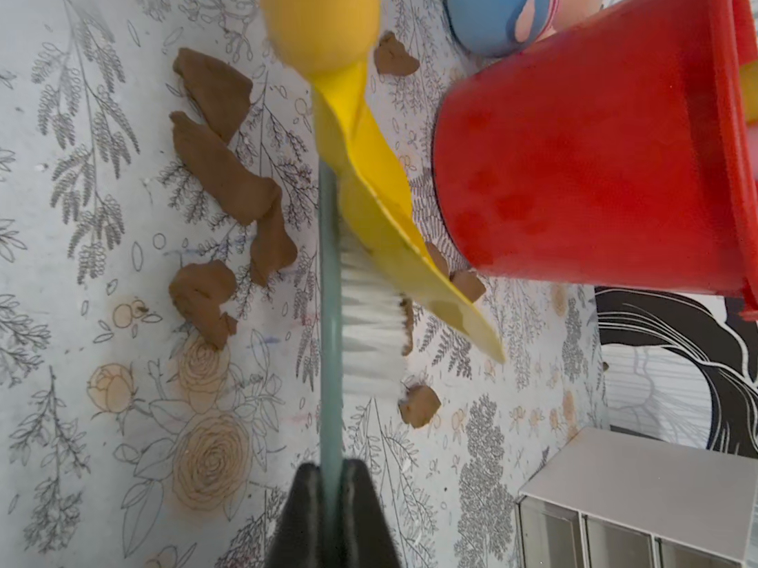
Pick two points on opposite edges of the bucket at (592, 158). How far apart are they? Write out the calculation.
Actual size ~ 17.4 cm
Edges: (433, 170), (744, 126)
Apparent size = sqrt((744 - 433)**2 + (170 - 126)**2) = 314 px
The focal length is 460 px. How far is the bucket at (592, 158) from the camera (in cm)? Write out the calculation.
Depth = focal length * actual size / apparent size = 460 * 17.4 / 314 = 25.5 cm
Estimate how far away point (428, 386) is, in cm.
32.5
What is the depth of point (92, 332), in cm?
18.1
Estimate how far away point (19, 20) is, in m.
0.173
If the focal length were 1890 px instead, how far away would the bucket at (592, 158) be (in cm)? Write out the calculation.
Depth = focal length * actual size / apparent size = 1890 * 17.4 / 314 = 104.7 cm
